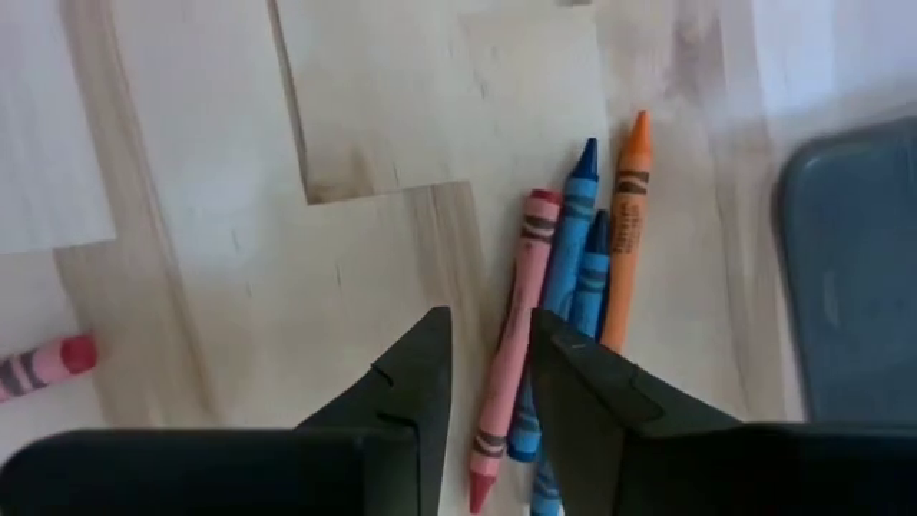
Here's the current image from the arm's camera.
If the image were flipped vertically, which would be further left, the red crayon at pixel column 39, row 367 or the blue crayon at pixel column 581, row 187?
the red crayon
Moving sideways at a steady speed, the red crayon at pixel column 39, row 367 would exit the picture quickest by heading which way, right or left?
left
